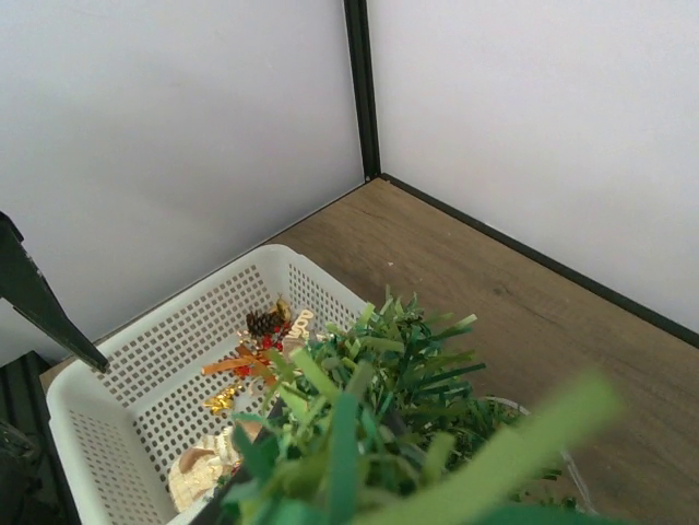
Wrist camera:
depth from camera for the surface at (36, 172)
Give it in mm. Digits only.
576
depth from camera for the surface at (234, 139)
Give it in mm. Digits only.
741
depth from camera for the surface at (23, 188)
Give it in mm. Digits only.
575
